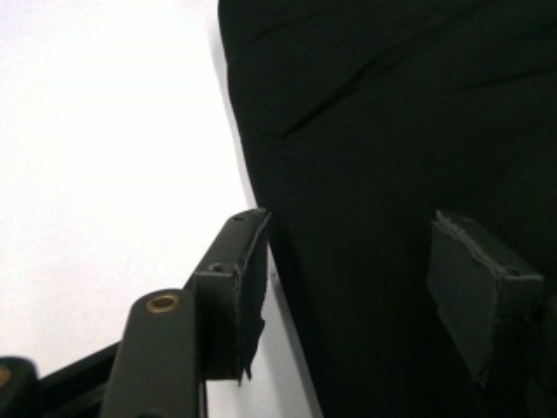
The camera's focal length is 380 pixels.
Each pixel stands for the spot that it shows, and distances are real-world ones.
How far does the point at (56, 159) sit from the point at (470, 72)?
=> 14.0 centimetres.
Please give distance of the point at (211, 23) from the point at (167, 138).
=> 5.9 centimetres.
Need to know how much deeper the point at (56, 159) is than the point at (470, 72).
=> 2.7 centimetres.
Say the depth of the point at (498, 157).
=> 9.6 centimetres.
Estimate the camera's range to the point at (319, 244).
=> 9.4 centimetres.
